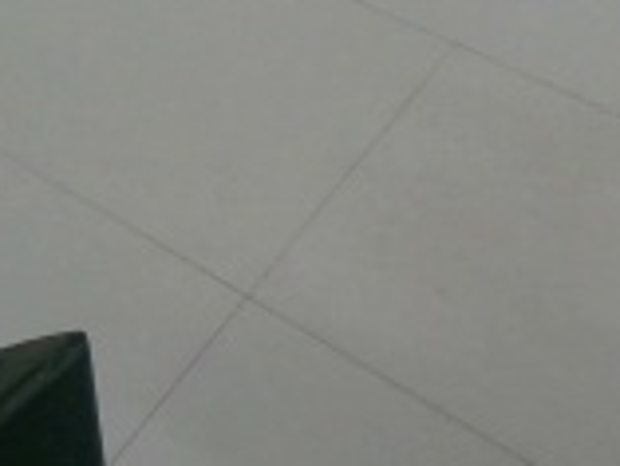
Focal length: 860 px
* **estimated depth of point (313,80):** 24 cm
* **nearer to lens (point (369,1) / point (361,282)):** point (361,282)
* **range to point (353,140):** 23 cm
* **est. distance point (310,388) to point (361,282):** 3 cm
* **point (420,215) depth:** 22 cm
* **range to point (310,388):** 20 cm
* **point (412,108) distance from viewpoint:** 23 cm
